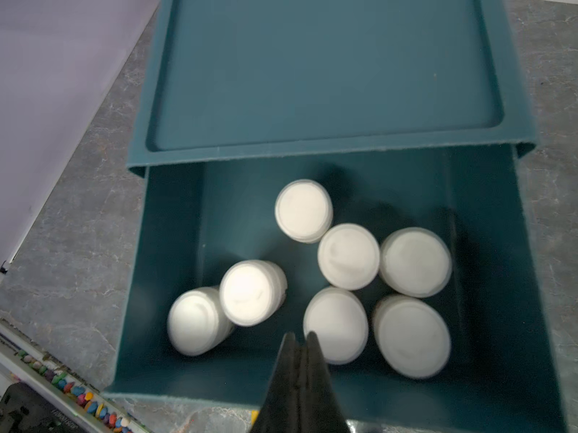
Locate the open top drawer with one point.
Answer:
(172,243)

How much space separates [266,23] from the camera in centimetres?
13.0

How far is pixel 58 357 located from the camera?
1.169 ft

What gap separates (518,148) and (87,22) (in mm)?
652

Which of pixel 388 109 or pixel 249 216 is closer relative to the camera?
pixel 388 109

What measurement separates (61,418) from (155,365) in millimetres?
334

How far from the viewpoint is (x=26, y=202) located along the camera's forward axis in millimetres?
441

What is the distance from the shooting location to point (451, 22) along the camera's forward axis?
0.356ft

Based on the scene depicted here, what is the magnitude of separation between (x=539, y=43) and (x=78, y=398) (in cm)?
77.8

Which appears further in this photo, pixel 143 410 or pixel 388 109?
pixel 143 410

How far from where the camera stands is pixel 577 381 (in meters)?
0.240

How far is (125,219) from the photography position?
1.266ft

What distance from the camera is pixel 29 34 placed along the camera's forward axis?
1.288ft

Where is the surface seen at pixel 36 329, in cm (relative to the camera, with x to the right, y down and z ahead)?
(-37.4, 15.6, 37.3)

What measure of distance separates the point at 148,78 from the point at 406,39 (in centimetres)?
13.4

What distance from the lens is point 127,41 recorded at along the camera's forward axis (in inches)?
19.49

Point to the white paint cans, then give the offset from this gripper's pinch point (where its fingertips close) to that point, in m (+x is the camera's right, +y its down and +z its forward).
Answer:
(347, 257), offset (0.028, -0.029, 0.033)

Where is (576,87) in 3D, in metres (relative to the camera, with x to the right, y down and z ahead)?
(0.373, -0.156, 0.301)
